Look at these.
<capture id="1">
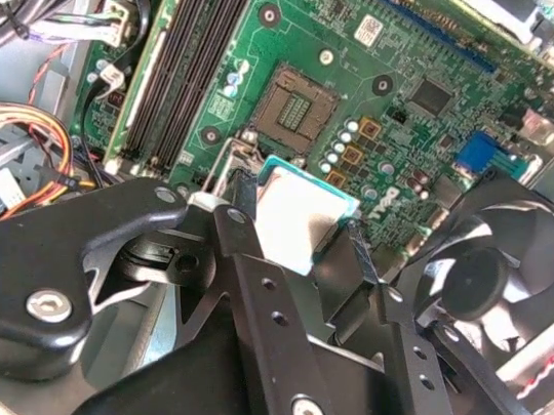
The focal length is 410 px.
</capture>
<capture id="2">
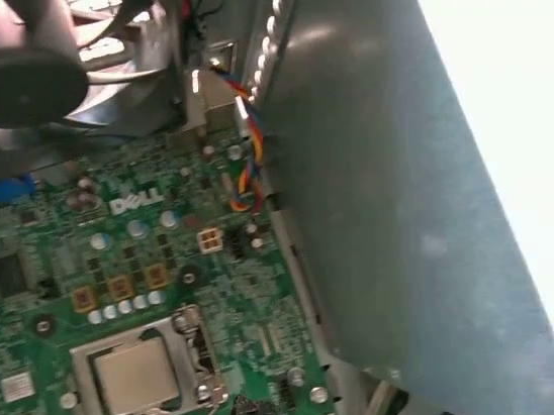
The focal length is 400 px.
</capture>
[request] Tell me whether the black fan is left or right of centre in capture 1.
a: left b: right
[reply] b: right
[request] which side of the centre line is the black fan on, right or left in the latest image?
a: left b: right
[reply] a: left
